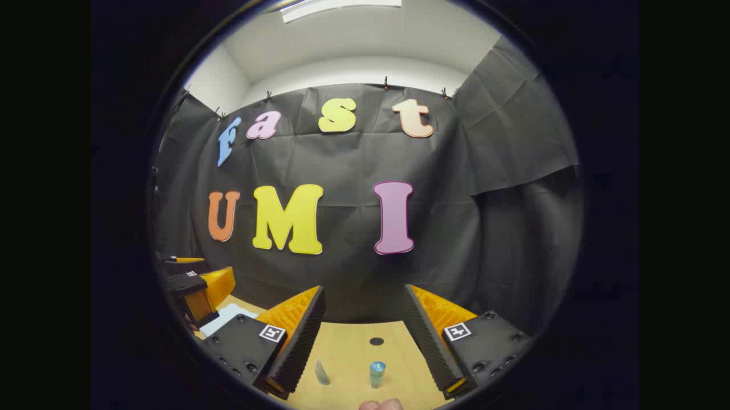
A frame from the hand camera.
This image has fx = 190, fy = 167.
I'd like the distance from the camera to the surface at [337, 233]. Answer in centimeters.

78.0

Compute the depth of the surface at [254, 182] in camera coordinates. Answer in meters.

0.803

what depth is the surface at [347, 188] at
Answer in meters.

0.788

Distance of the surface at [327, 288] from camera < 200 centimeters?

Yes

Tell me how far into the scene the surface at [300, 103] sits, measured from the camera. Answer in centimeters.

80.1

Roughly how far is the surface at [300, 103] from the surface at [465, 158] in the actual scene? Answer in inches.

37.4

